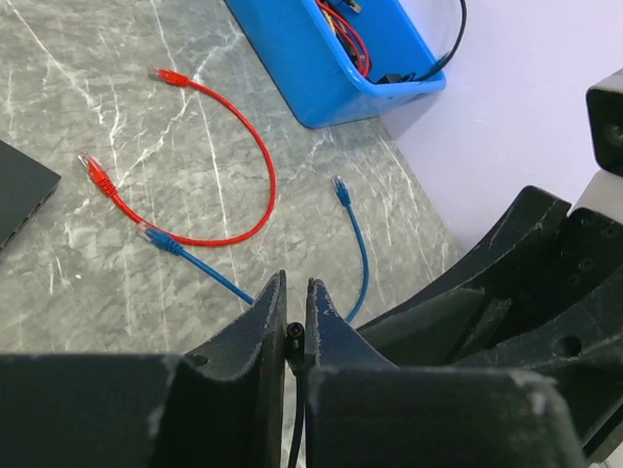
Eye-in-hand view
estimated depth of point (608, 428) - 146 millimeters
distance camera to point (568, 333) - 134 millimeters
measured depth of point (37, 225) - 314 millimeters
viewer distance to point (88, 310) - 311 millimeters
depth to point (366, 174) - 647 millimeters
point (586, 79) observed depth - 594 millimeters
depth of point (252, 101) - 542 millimeters
